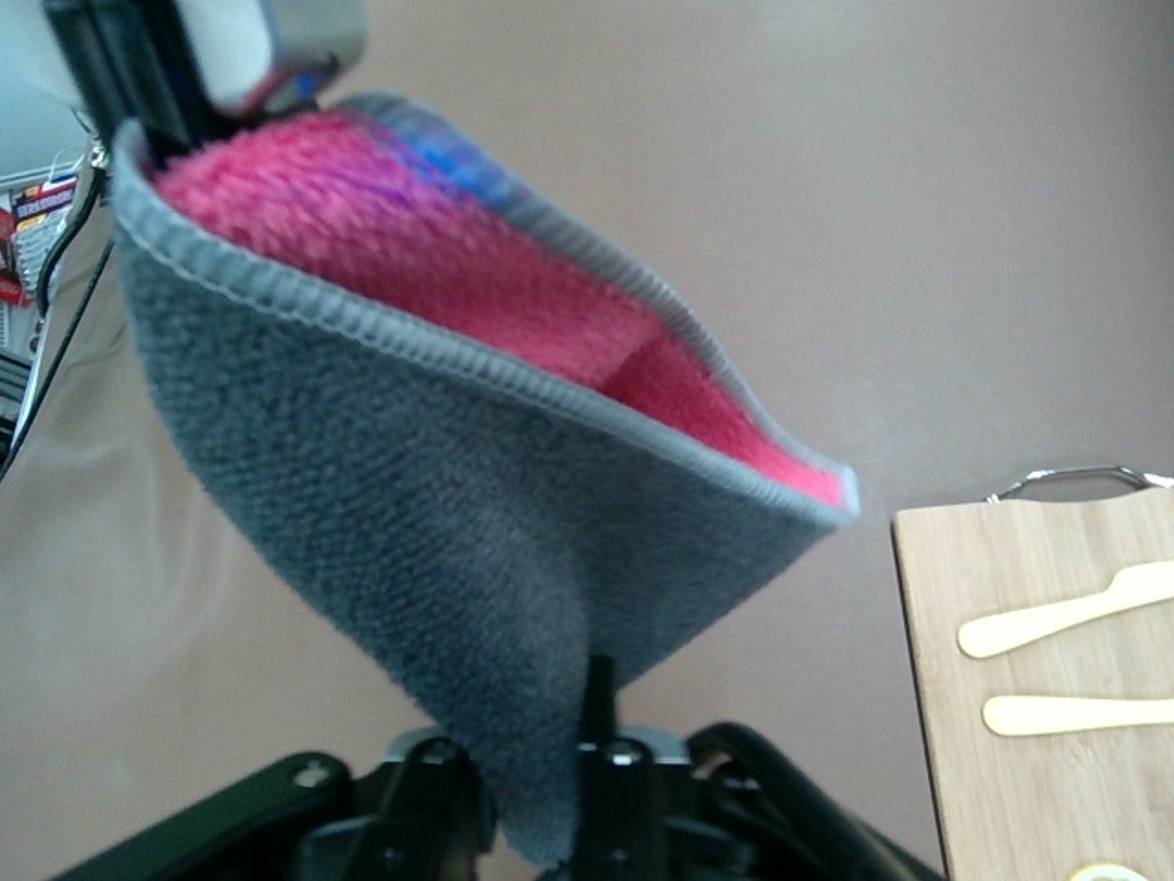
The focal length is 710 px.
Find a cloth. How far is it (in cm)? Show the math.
Pixel: (466, 423)
Opposite edges: (271, 565), (601, 241)
Apparent size = √((601 − 271)² + (565 − 241)²) = 462 px
Physical size ≈ 7.1 cm
Distance from the camera = focal length × physical size ÷ apparent size = 710 × 7.1 ÷ 462 = 10.9 cm
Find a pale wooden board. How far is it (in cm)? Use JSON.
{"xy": [1033, 808], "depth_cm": 42.1}
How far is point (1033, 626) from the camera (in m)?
0.444
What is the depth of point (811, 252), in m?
0.572
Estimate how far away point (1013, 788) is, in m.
0.427
